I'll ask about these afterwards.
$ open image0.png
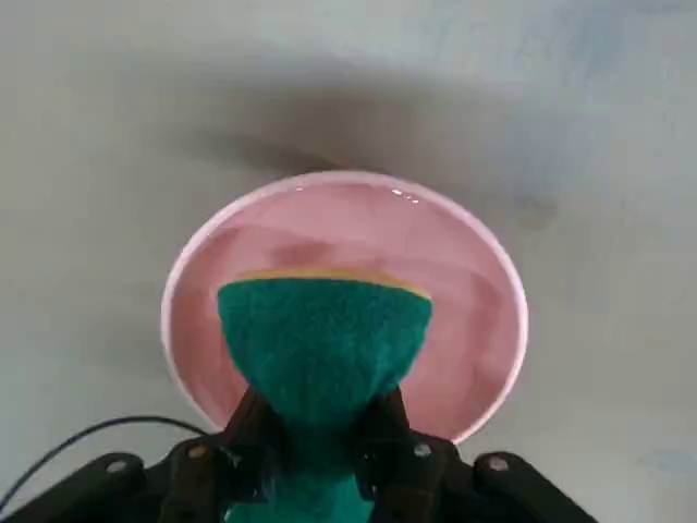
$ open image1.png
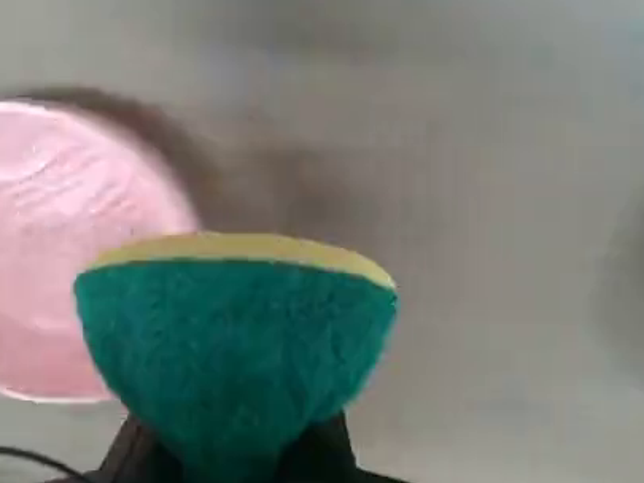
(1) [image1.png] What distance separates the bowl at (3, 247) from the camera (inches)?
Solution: About 10.3 inches.
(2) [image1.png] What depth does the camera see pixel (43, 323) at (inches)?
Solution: 10.9 inches or so.
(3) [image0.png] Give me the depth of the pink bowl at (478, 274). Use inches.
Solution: About 6.7 inches from the camera.
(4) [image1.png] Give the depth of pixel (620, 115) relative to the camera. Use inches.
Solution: Around 10.2 inches.
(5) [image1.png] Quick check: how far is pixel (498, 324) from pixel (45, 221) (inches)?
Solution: Somewhere around 8.6 inches.
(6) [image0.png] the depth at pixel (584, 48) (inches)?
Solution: That's 6.3 inches.
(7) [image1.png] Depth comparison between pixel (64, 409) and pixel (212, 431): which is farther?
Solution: Pixel (64, 409), by depth.
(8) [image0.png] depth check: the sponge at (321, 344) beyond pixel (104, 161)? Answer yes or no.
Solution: No.
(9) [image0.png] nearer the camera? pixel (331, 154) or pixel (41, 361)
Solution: Pixel (331, 154), I think.
